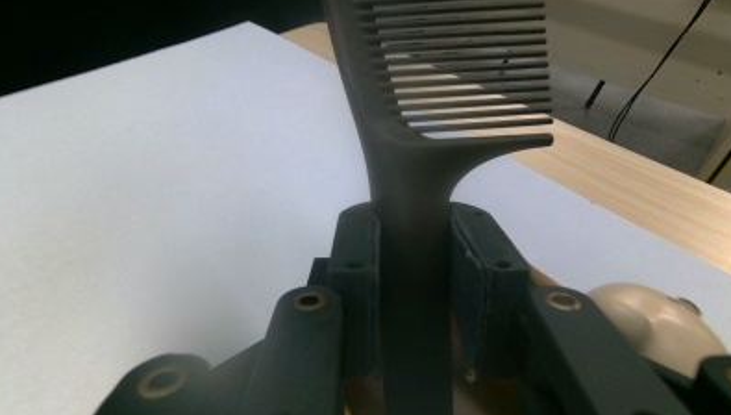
Pixel (254, 49) sits 15.7 inches from the camera.
In this photo, of pixel (34, 286) and the comb near (450, 86), the more distant one is pixel (34, 286).
The estimated depth of pixel (63, 267) from the camera is 8.1 inches.
Looking through the camera, pixel (687, 230) is about 9.5 inches away.
Pixel (32, 91) sits 13.7 inches from the camera.
The distance from the comb near (450, 86) to pixel (34, 286) is 8.8 inches.
